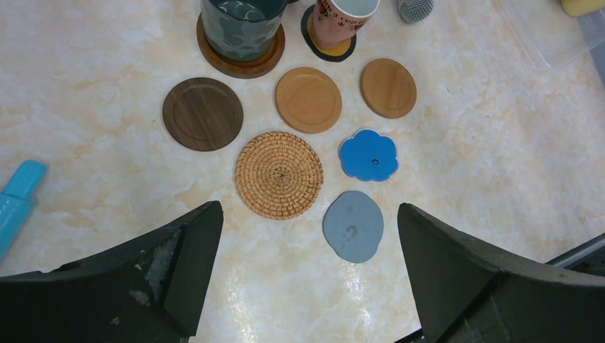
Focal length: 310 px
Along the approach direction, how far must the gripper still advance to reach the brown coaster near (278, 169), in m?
0.162 m from the fingertips.
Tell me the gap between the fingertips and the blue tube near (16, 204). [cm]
It measures 29.1 cm.
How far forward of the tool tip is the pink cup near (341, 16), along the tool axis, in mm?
272 mm forward.
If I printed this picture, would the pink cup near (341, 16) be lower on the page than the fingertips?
No.
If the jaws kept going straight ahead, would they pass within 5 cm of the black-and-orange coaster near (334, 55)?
no
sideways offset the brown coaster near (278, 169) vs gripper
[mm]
Estimate: 36 mm left.
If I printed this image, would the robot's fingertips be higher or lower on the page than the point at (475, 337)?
The robot's fingertips are higher in the image.
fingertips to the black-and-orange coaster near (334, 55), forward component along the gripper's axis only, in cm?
Approximately 31.9 cm.
